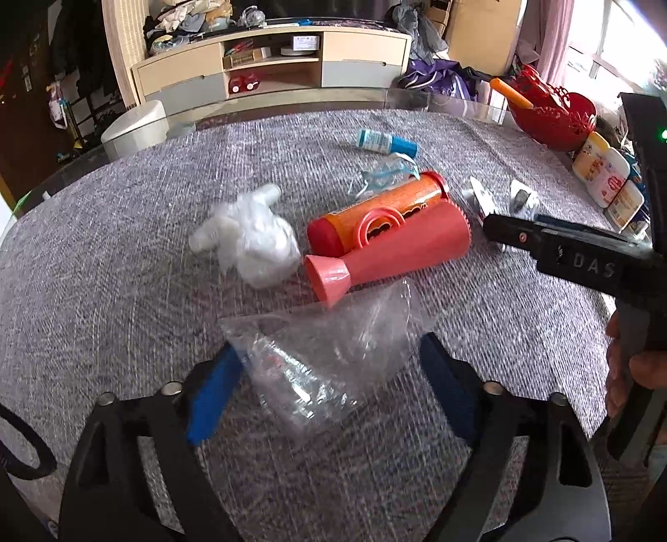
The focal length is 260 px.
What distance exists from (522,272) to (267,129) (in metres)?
0.274

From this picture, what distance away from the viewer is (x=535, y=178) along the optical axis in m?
0.240

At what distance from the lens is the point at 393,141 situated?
8.21 inches

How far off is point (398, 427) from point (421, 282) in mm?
82

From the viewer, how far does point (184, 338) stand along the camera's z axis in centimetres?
11.6

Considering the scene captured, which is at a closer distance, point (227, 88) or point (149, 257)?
point (149, 257)

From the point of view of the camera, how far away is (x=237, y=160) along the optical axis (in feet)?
0.669

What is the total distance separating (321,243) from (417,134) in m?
0.209

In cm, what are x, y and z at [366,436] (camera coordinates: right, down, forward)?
(1.5, 7.6, 9.7)

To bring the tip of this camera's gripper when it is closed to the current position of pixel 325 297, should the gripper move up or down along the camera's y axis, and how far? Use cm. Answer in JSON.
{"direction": "up", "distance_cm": 2.2}

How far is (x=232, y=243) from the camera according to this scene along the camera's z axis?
0.106m

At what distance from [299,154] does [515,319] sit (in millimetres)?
215

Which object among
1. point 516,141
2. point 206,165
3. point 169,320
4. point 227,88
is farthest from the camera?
point 227,88

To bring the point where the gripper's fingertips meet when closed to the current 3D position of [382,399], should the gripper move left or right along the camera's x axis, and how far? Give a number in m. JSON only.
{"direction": "right", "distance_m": 0.022}

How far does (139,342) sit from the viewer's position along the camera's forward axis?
11.1 centimetres

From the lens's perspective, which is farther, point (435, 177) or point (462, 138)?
point (462, 138)

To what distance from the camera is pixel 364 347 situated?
12.2 centimetres

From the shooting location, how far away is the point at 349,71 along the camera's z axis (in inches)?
42.64

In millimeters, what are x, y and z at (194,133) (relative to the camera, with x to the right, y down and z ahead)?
(-163, -158, 237)

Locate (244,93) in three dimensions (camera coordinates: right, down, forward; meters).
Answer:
(-0.486, -0.946, 1.094)

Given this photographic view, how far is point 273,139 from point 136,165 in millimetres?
165

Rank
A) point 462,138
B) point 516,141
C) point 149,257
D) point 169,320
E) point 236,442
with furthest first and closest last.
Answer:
point 516,141
point 462,138
point 149,257
point 169,320
point 236,442

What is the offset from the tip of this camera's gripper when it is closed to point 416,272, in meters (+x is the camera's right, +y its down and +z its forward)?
(0.049, -0.032, 0.018)

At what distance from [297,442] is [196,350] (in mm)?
67

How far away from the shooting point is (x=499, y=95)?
3.537 ft

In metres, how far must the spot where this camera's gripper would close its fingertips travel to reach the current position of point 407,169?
0.111

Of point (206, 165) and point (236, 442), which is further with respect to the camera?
point (206, 165)
